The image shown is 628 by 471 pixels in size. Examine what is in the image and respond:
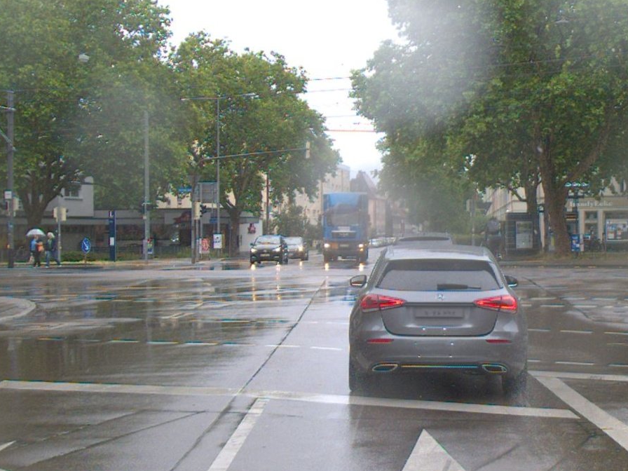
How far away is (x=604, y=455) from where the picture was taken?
7874 millimetres

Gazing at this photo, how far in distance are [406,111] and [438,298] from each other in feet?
159

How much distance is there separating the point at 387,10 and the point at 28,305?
49328 mm

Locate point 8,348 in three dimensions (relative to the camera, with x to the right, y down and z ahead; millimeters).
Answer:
(-14314, 5047, 54579)

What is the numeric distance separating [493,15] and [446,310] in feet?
149

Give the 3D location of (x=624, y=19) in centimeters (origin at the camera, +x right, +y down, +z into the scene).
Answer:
(1453, -965, 5201)

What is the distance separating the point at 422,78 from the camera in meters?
57.1

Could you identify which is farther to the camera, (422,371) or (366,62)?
(366,62)

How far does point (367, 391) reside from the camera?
1047 cm

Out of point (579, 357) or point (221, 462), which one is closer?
point (221, 462)

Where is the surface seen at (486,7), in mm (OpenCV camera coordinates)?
(8353, -10524, 54215)

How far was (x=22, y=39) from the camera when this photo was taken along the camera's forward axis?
235 ft

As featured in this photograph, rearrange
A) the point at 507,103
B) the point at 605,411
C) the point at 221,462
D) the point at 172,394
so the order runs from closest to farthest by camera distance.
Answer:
1. the point at 221,462
2. the point at 605,411
3. the point at 172,394
4. the point at 507,103

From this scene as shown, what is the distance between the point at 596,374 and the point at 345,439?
2.61 meters

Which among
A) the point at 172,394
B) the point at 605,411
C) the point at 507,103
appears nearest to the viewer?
the point at 605,411

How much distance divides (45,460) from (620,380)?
673 cm

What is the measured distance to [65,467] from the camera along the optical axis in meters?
7.89

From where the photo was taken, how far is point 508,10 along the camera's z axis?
53744 millimetres

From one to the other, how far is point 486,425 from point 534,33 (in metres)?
55.9

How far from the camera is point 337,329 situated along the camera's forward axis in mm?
10421

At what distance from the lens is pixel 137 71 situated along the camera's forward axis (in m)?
75.6

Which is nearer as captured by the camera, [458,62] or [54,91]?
[458,62]

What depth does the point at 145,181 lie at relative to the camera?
258 feet
